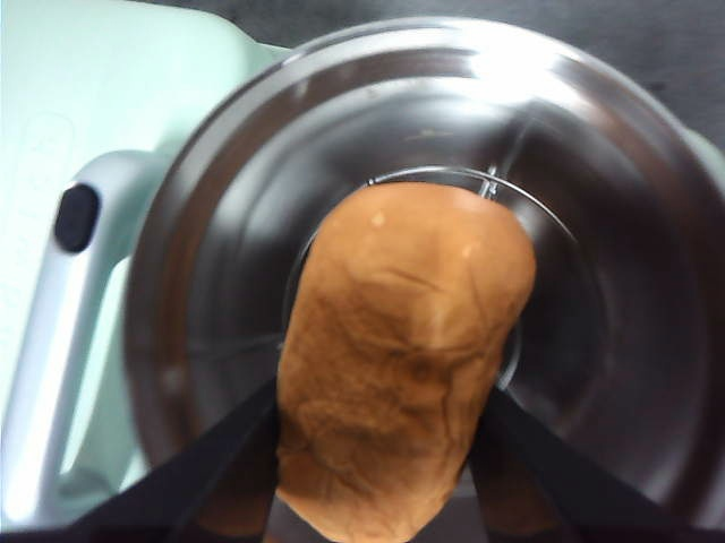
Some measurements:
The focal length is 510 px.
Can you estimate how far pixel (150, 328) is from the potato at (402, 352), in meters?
distance from the potato at (402, 352) to pixel (150, 328) is roughly 0.077 m
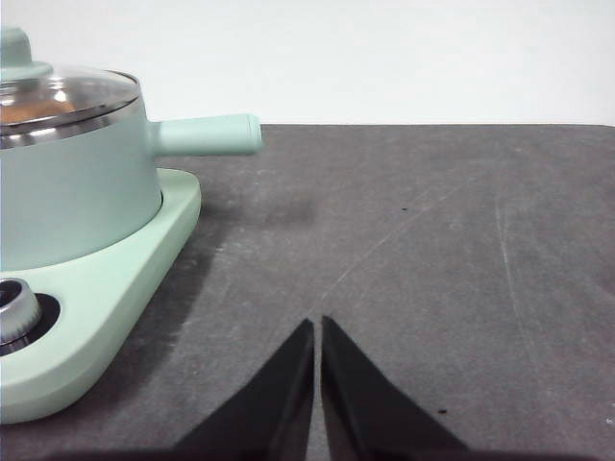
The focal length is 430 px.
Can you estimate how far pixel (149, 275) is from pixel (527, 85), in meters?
distance from pixel (527, 85) to pixel (149, 275) is roughly 0.621 m
